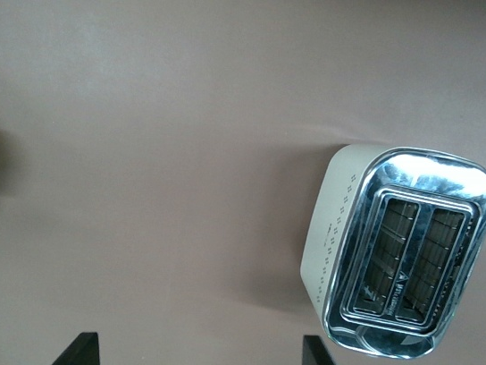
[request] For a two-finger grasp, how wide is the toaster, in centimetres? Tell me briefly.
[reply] It's about 20.8 cm across.
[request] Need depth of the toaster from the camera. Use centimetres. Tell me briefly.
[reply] 39.6 cm, roughly.
